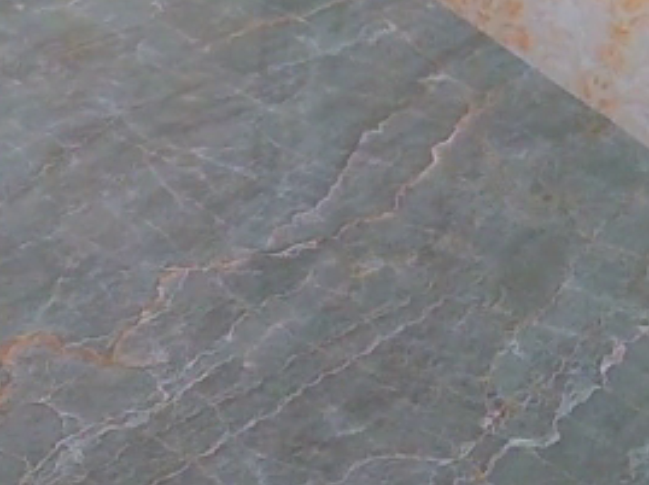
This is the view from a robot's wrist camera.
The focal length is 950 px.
<question>I'd like to know which is nearer the camera: the spot at pixel x=642, y=334 or the spot at pixel x=300, y=447.</question>
<answer>spot at pixel x=300, y=447</answer>
<question>I'd like to know which is nearer the camera: the spot at pixel x=563, y=167 or the spot at pixel x=642, y=462.</question>
<answer>spot at pixel x=642, y=462</answer>
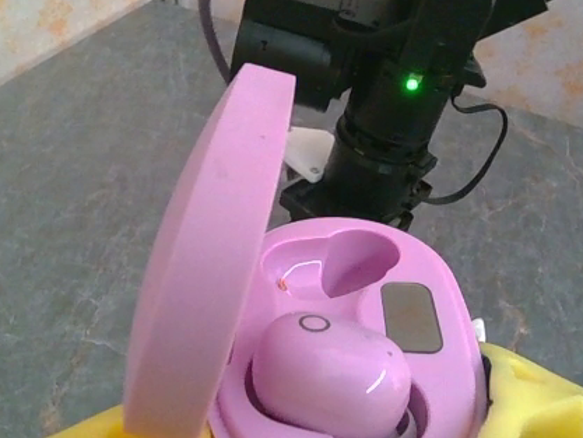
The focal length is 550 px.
<question>I'd like to know which is nearer the camera: the spot at pixel x=278, y=388 or the spot at pixel x=394, y=132.</question>
<answer>spot at pixel x=278, y=388</answer>
<question>I'd like to know which is nearer the camera: the spot at pixel x=443, y=395 or the spot at pixel x=210, y=105.</question>
<answer>spot at pixel x=443, y=395</answer>
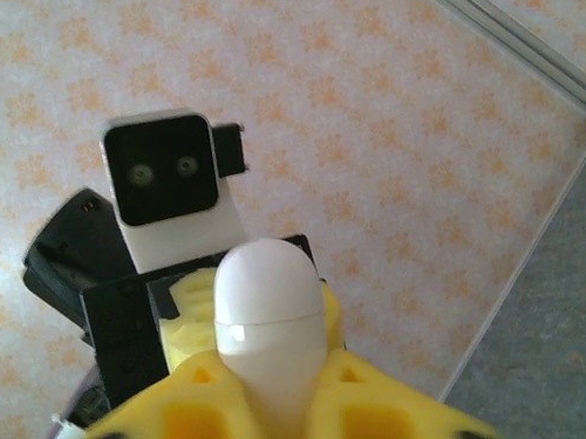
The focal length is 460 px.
<question>I'd like to know which is nearer the camera: the spot at pixel x=134, y=323 or the spot at pixel x=457, y=309.</question>
<answer>spot at pixel x=134, y=323</answer>
